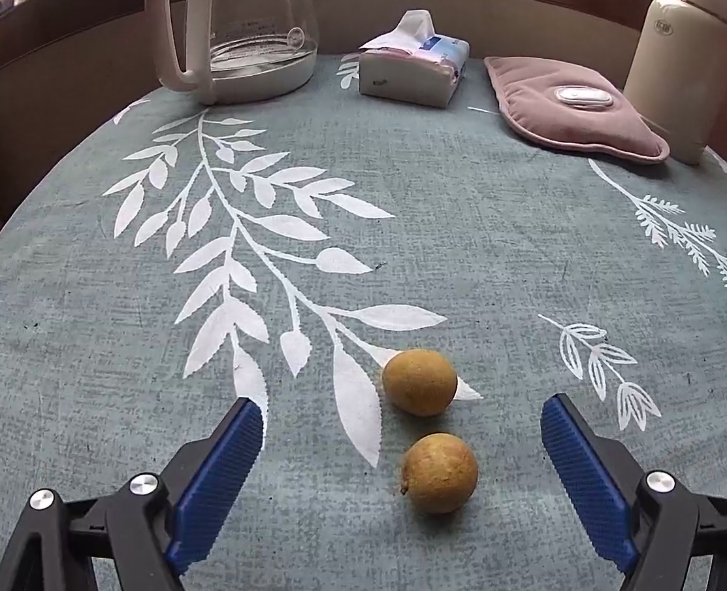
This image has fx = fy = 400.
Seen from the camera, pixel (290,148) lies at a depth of 11.2 inches.
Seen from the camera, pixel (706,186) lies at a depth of 11.6 inches.
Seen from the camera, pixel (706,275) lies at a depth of 8.0 inches.
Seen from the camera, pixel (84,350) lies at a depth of 6.5 inches.
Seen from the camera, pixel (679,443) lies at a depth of 5.2 inches.
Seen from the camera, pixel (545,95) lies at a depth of 12.9 inches.
